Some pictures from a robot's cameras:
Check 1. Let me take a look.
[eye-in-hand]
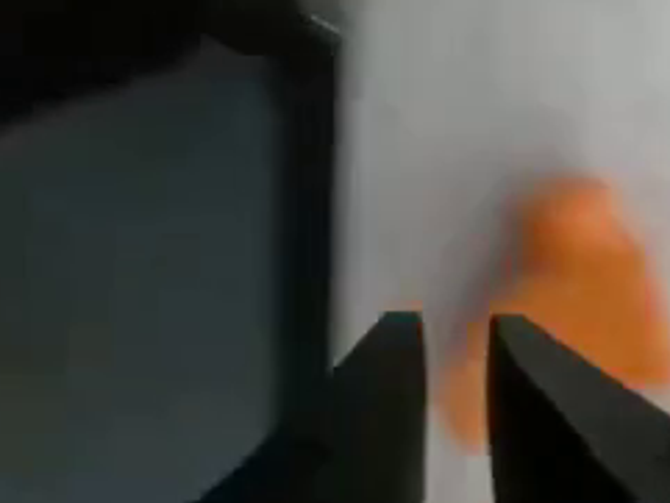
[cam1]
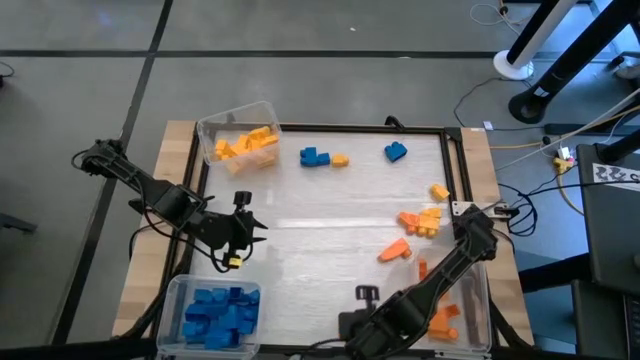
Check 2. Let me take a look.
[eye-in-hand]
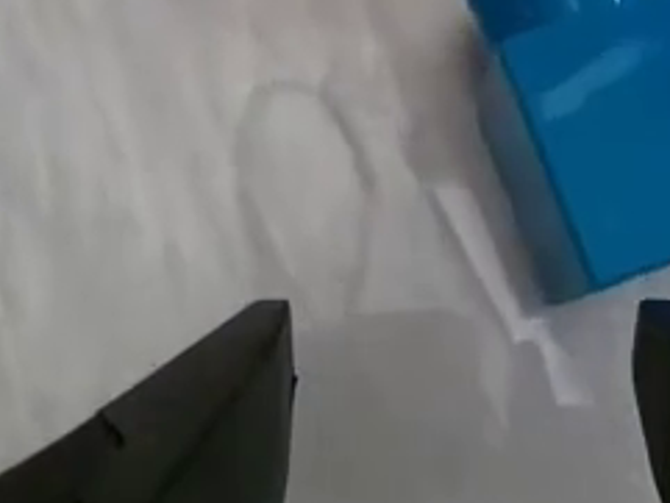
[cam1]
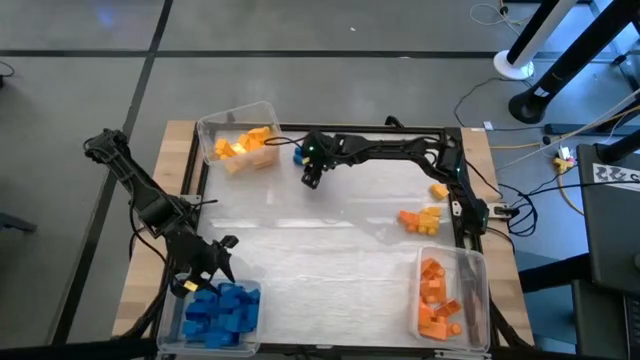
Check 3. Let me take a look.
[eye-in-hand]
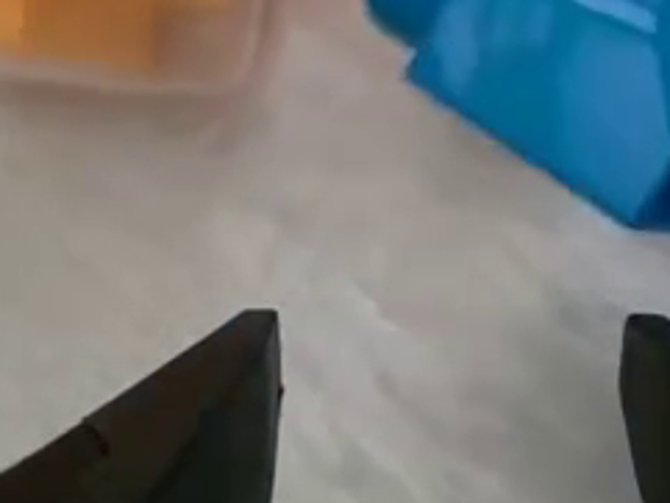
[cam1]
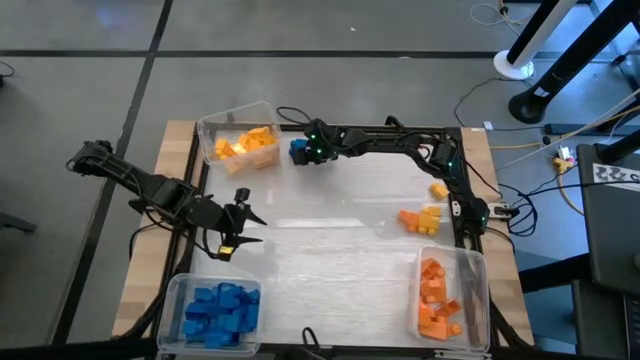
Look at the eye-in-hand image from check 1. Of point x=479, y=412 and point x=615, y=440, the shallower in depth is point x=615, y=440.
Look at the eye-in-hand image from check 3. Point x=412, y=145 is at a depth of 15.7 cm.
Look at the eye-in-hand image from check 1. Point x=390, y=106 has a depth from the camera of 26.1 cm.
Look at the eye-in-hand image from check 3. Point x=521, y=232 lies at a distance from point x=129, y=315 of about 9.4 cm.
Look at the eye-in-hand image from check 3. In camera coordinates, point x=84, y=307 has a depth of 20.7 cm.
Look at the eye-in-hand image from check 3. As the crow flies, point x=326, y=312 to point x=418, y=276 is 2.1 cm.
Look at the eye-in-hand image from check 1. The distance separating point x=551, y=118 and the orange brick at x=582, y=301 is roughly 5.5 cm.
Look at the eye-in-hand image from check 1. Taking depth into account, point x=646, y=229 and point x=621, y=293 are 3.1 cm apart.
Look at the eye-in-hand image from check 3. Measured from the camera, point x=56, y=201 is 21.4 cm away.
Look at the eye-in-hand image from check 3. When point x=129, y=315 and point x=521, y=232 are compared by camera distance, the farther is point x=129, y=315.
